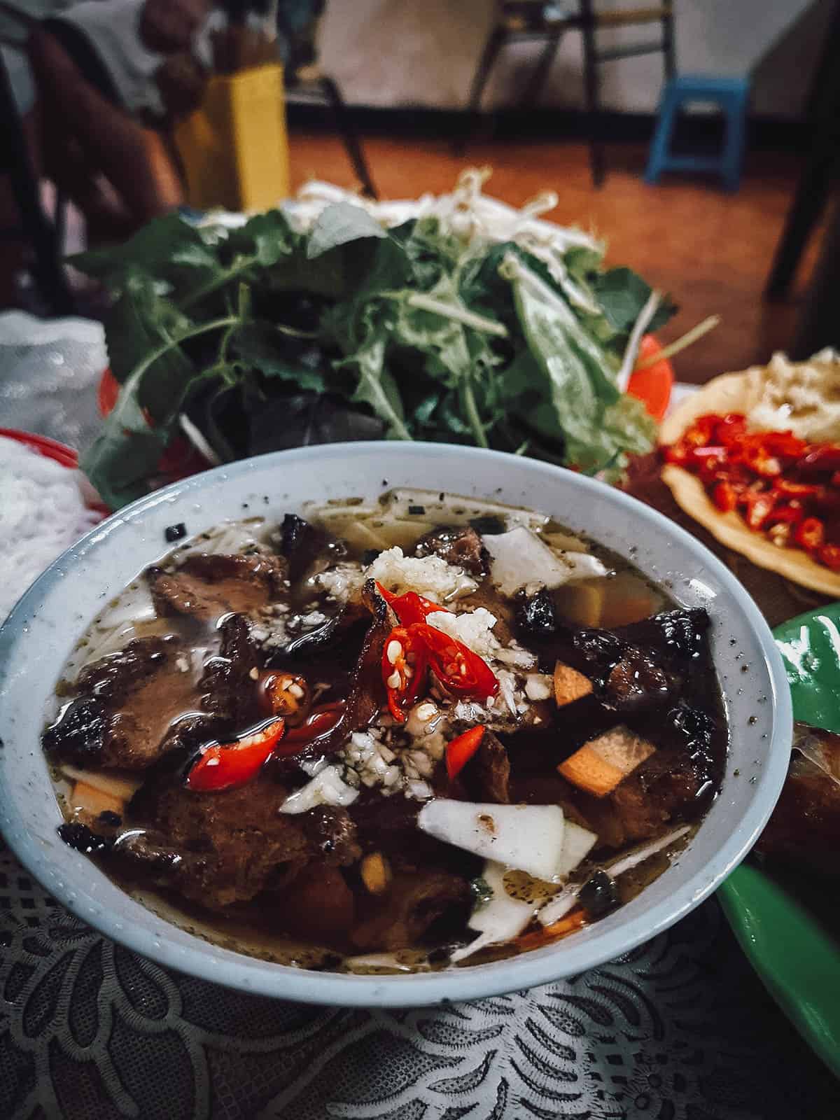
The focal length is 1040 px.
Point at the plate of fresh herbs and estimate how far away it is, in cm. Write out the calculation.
Location: (369, 334)
Opposite edges: (109, 339), (673, 311)
Size in pixels = sqrt((673 - 109)^2 + (339 - 311)^2) = 565 px
True size: about 16.4 cm
Distance from the camera = focal length * true size / size in pixels = 1040 * 16.4 / 565 = 30.2 cm
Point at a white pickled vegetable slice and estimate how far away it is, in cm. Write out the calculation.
Location: (501, 832)
Opposite edges: (420, 813), (563, 848)
Size in pixels = sqrt((563 - 420)^2 + (848 - 813)^2) = 147 px
True size: about 2.7 cm
Distance from the camera = focal length * true size / size in pixels = 1040 * 2.7 / 147 = 19.1 cm
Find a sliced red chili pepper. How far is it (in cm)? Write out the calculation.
Location: (235, 759)
Opposite edges: (190, 787), (283, 726)
Size in pixels = sqrt((283 - 190)^2 + (787 - 726)^2) = 111 px
True size: about 2.1 cm
Distance from the camera = focal length * true size / size in pixels = 1040 * 2.1 / 111 = 19.7 cm
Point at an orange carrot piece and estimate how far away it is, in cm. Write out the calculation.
Location: (554, 929)
Opposite edges: (519, 946), (585, 915)
Size in pixels = sqrt((585 - 519)^2 + (946 - 915)^2) = 73 px
True size: about 1.2 cm
Distance from the camera = focal length * true size / size in pixels = 1040 * 1.2 / 73 = 17.1 cm
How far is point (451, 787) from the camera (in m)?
0.200
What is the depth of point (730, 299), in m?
0.814
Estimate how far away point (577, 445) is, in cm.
29.1
